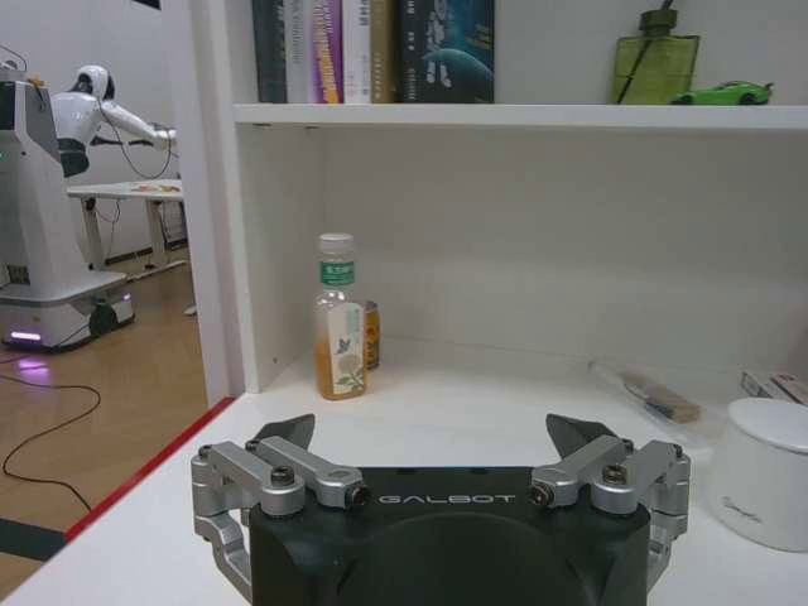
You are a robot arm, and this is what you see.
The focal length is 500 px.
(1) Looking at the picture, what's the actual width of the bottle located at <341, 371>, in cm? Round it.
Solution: roughly 6 centimeters
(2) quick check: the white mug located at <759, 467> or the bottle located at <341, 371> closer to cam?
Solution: the white mug
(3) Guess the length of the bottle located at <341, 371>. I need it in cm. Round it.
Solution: roughly 20 centimeters
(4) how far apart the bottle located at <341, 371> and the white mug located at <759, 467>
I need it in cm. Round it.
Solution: roughly 42 centimeters
